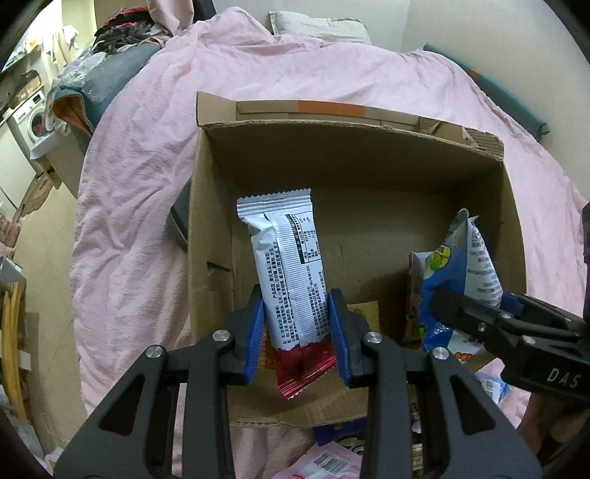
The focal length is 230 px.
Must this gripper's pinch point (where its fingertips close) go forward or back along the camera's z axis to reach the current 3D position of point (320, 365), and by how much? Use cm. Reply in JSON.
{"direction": "back", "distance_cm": 2.6}

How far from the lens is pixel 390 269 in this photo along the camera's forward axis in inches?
8.58

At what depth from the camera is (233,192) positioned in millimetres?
211

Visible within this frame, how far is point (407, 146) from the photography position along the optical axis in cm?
15.2

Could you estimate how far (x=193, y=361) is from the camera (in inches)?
2.40

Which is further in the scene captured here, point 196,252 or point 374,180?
point 374,180

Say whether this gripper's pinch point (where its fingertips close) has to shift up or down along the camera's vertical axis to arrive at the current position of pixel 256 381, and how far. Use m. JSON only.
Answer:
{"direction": "down", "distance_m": 0.076}

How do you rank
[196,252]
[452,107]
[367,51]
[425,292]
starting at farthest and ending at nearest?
[367,51], [452,107], [425,292], [196,252]

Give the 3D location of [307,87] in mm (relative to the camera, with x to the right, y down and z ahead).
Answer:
(27, -377, 484)

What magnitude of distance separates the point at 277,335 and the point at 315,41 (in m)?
1.092

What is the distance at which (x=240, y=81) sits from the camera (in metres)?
0.460

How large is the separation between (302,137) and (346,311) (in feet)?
0.366

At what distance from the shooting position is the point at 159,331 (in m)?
0.183

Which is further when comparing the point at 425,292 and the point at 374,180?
the point at 374,180

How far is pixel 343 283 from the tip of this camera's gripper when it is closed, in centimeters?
9.2

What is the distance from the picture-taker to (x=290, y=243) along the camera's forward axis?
0.362ft

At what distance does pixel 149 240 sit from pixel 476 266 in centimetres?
30.8

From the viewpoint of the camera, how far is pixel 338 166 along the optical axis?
184 mm

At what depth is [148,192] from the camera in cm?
26.9

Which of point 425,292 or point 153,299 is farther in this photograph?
point 153,299

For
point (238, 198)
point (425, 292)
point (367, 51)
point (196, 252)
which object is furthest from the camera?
point (367, 51)

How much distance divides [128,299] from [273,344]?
0.197 metres

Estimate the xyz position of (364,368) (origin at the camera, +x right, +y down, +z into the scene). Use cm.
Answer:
(2.3, 4.5, 6.5)

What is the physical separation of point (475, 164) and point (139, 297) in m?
0.375

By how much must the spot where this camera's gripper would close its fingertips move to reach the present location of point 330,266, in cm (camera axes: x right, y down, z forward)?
(3.3, -0.6, 8.2)

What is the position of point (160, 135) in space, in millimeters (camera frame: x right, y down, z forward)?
(-218, -163, 292)

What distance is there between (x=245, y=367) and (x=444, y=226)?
10.56 inches
